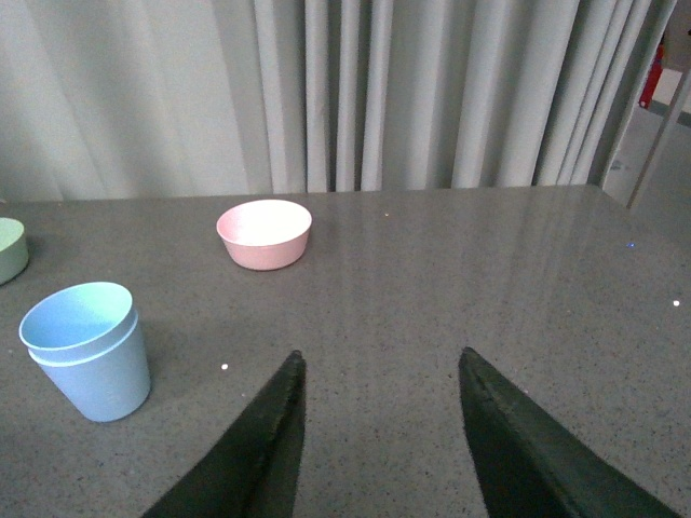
- Which half of the picture would contain the mint-green bowl at pixel (13, 240), left or right, after a flip that keeps the top and bottom edges where they are?
= right
- Looking at this photo's reflection in a mirror, which side of the picture is the blue cup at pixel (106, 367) on, left or right?
= right
